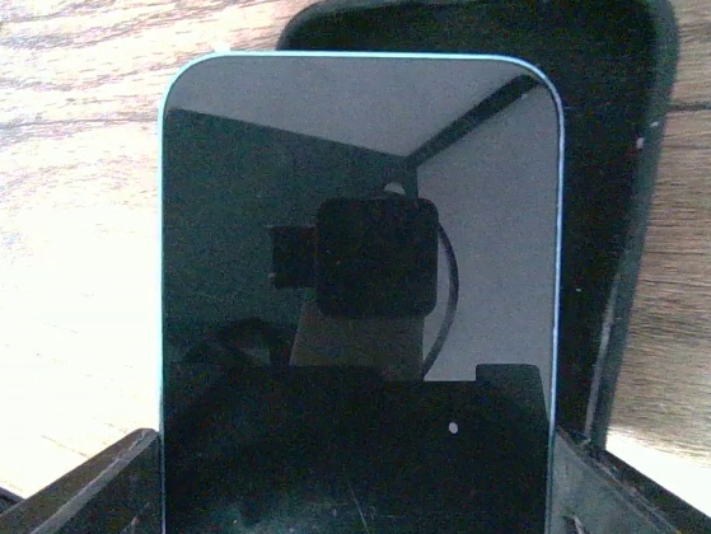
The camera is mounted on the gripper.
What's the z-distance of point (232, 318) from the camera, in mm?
approx. 87 millimeters
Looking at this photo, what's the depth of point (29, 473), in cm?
approx. 24.0 centimeters
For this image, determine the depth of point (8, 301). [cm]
approx. 20.5 centimeters
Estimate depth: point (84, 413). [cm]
approx. 20.1 centimeters
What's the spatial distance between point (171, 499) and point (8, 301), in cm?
approx. 16.6 centimeters
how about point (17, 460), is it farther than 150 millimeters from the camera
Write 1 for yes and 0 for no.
1
